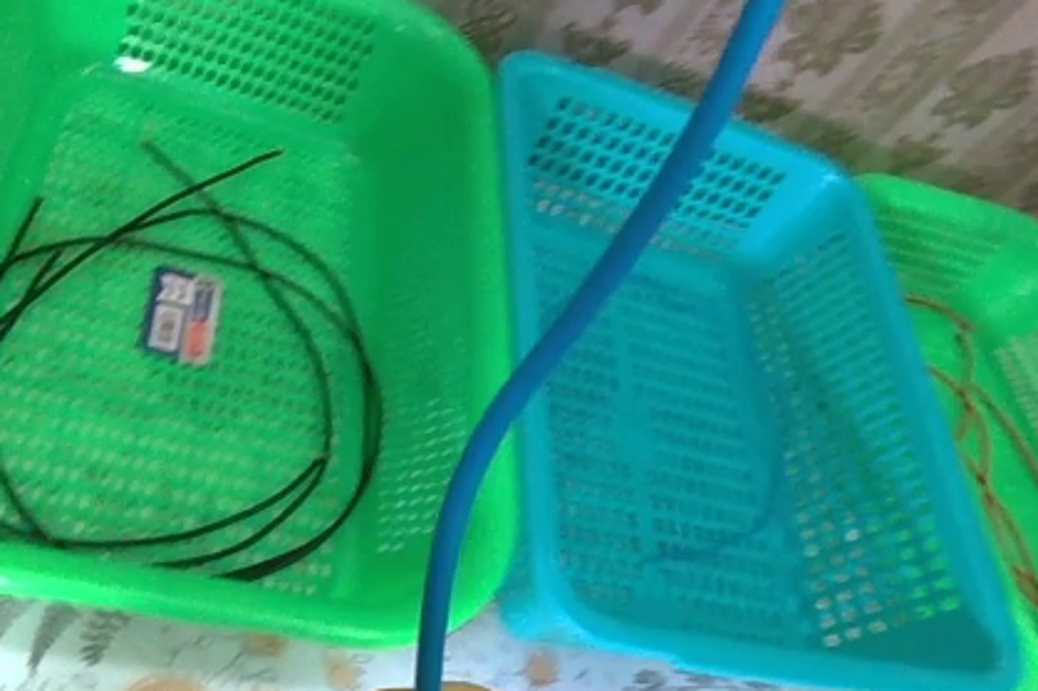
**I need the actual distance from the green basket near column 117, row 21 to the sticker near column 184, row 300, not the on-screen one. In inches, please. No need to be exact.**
7 in

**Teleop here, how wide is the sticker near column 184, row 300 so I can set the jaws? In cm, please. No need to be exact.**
3 cm

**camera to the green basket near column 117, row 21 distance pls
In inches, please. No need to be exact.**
21 in

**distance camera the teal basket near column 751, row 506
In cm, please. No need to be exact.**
58 cm

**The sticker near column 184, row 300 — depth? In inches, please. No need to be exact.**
19 in

